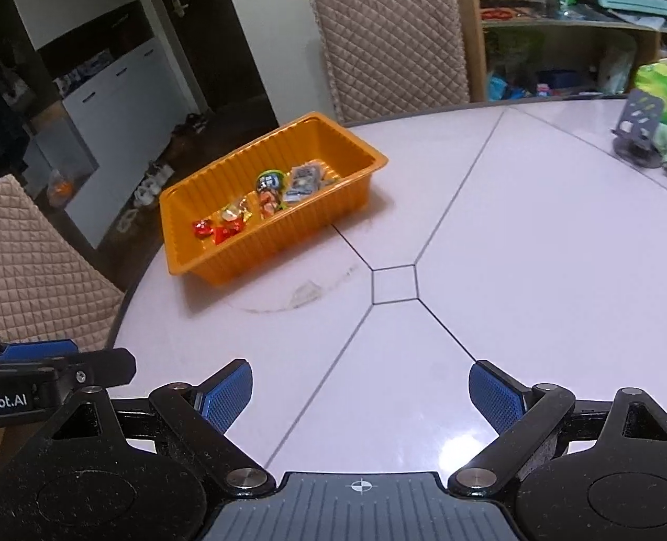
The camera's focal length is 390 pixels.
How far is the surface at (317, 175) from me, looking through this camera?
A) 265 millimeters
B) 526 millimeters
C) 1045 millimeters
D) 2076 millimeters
B)

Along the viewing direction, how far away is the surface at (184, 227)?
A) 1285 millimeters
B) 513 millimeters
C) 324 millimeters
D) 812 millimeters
B)

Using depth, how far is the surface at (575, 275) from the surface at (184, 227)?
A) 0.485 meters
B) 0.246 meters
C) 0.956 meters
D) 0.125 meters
A)

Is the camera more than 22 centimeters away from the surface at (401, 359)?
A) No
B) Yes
B)

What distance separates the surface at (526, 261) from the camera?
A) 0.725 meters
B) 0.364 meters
B)

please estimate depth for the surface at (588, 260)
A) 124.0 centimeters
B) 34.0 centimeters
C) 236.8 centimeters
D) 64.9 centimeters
B)

